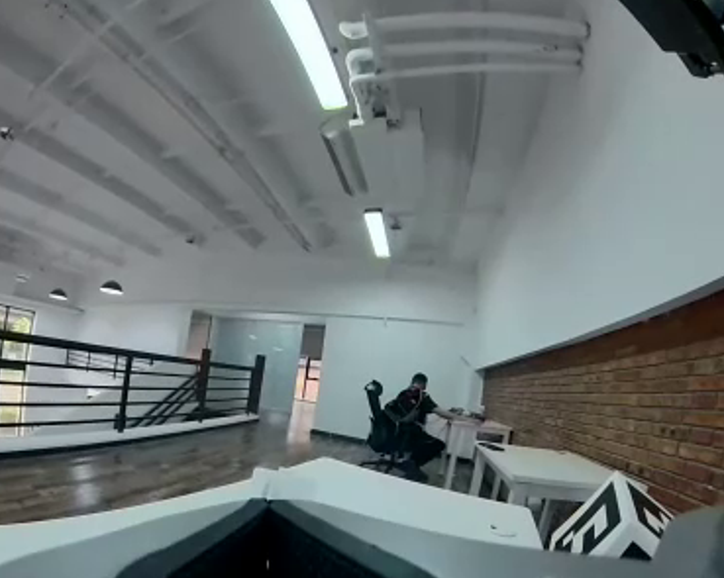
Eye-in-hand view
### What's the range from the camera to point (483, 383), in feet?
13.8 feet

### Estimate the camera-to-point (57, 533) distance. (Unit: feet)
0.5 feet

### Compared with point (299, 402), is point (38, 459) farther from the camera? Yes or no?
no

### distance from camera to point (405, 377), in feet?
15.2 feet

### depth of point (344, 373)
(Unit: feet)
15.7 feet

